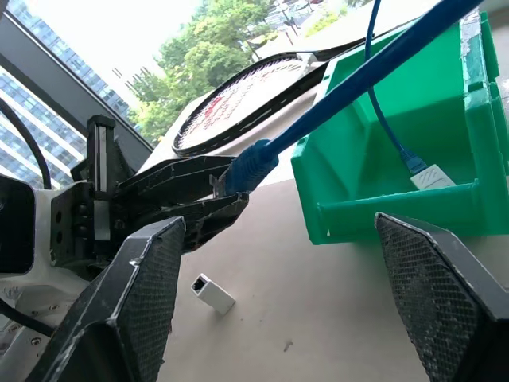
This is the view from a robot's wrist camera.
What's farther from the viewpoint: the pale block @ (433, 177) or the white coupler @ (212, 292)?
the white coupler
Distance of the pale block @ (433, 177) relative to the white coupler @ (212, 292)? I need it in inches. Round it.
about 7 inches
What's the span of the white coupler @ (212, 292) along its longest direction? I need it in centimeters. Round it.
about 4 centimeters
